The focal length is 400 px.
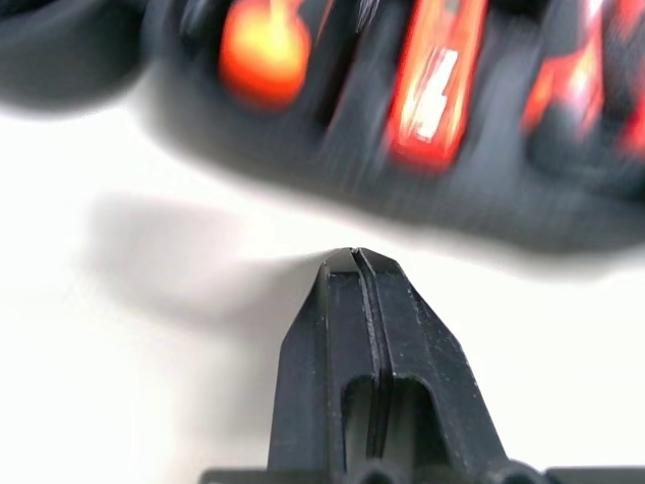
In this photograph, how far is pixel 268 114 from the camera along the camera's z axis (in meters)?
0.095

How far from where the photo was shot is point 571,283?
0.110m

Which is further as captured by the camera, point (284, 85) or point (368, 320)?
point (284, 85)

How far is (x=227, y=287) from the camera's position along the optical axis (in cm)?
10.0

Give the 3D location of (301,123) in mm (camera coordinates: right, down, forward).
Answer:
(-5, -28, 95)

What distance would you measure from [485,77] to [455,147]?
0.022 metres

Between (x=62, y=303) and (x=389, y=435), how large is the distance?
82mm

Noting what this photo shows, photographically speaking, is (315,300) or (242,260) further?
(242,260)

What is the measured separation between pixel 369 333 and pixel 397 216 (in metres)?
0.049

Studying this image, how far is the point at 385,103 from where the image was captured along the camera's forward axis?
98 mm

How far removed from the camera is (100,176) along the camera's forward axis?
0.099m

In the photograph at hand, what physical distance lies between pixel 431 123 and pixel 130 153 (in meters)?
0.075

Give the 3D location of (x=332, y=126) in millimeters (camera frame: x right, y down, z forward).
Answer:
(2, -27, 95)

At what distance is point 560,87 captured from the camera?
0.345ft

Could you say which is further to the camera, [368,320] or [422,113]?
[422,113]

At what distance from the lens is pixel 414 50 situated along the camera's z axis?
0.097 m

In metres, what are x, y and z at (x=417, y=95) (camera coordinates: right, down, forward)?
(0.023, -0.036, 0.097)

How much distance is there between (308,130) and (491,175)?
4.8 centimetres

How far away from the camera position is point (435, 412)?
0.054 m

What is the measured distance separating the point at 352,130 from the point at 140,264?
6.1cm

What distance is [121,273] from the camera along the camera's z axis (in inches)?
3.87
